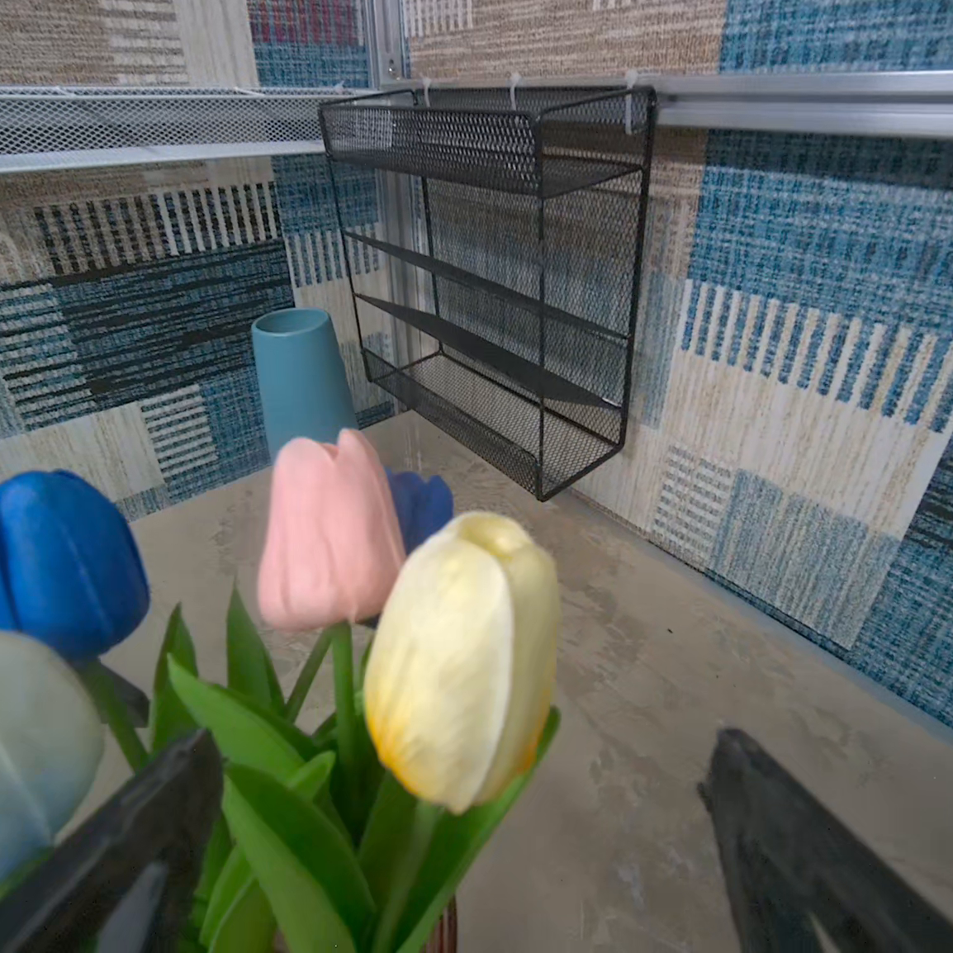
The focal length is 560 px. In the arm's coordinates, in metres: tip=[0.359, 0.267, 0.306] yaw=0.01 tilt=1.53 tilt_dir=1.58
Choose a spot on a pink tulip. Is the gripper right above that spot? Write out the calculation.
Pink tulip: pixel (331, 533)
Where the gripper would land: (456, 769)
Gap right in the picture ~ -0.027 m
Gap up in the picture ~ 0.041 m
Picture right, in the arm's axes = (cos(yaw), sin(yaw)) = (cos(0.01), sin(0.01)) = (1.000, 0.010)
Picture up, in the arm's axes = (-sin(yaw), cos(yaw)) = (-0.010, 1.000)
Move = gap right * picture right + gap up * picture up = -0.027 * (1.000, 0.010) + 0.041 * (-0.010, 1.000) = (-0.027, 0.041) m
New position = tip + move = (0.359, 0.267) + (-0.027, 0.041) = (0.332, 0.308) m
Distance to move = sqrt((-0.027)**2 + 0.041**2) = 0.049 m
Lined up (within 0.02 m)? 0.049 >= 0.02, so no
